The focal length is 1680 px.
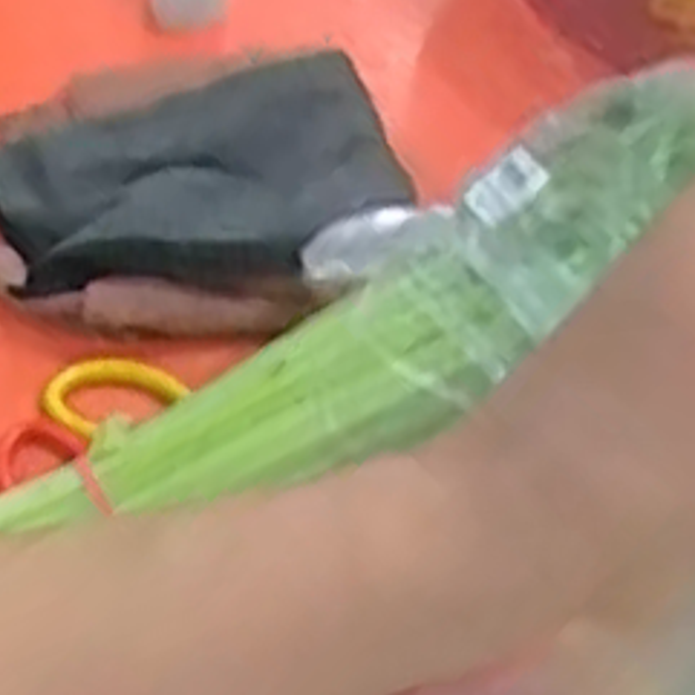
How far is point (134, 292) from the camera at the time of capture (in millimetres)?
786

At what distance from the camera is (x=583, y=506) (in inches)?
11.81

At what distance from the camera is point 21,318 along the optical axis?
2.663 feet

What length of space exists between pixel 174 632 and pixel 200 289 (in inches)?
19.84

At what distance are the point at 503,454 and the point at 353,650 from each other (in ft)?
0.155

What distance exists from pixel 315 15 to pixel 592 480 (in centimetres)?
73.8

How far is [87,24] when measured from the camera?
0.958 m

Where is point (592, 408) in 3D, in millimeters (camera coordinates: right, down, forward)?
(42, 11, 297)

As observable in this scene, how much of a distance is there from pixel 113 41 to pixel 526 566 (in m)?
0.700

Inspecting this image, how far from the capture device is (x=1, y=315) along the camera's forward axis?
2.677ft

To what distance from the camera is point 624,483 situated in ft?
0.973

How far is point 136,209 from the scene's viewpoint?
2.628ft

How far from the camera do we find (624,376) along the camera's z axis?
0.294 m

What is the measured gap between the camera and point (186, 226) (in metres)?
0.796

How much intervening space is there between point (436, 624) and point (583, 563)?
0.029m

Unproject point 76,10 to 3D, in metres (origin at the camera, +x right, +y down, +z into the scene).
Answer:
(-0.154, -0.190, 0.964)

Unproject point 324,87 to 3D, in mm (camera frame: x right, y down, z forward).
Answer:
(-13, -131, 875)
